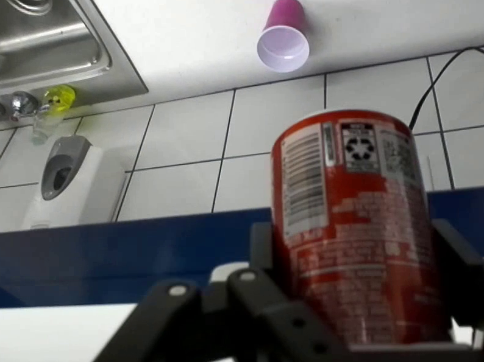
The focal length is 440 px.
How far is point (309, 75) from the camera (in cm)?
95.3
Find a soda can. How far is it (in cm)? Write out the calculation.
Position in the image: (361, 246)
Endpoints: (274, 247), (428, 218)
Apparent span = sqrt((428 - 274)^2 + (247 - 218)^2) = 157 px
Real span ≈ 5.1 cm
Depth = focal length * real span / apparent span = 440 * 5.1 / 157 = 14.3 cm
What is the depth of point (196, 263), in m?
0.325
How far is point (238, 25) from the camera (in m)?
0.869
